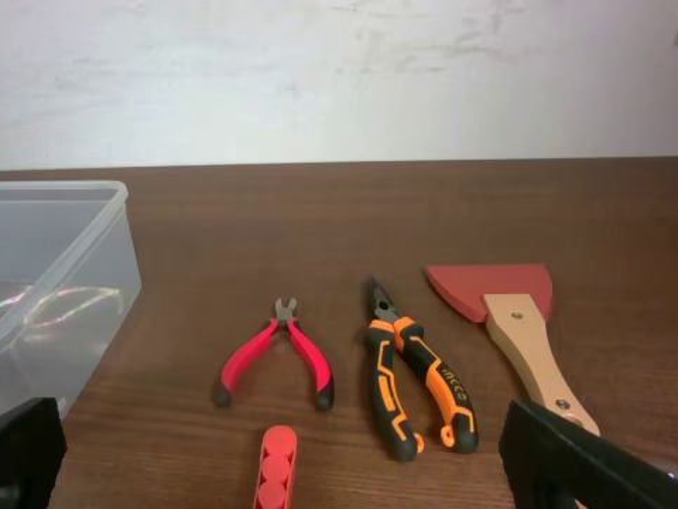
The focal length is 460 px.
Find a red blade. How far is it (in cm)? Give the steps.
Position in the image: (461, 282)
Edges: (439, 293), (551, 293)
Span in pixels = 551 − 439 = 112 px
Real span ≈ 8.2 cm
Distance from the camera = focal length × real span ÷ span in pixels = 460 × 8.2 ÷ 112 = 33.7 cm
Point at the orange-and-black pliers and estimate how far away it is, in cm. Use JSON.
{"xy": [396, 332], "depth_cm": 31.8}
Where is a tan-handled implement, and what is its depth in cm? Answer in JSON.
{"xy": [499, 294], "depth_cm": 34.3}
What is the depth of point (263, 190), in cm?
56.9
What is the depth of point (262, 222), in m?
0.50
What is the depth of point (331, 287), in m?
0.40
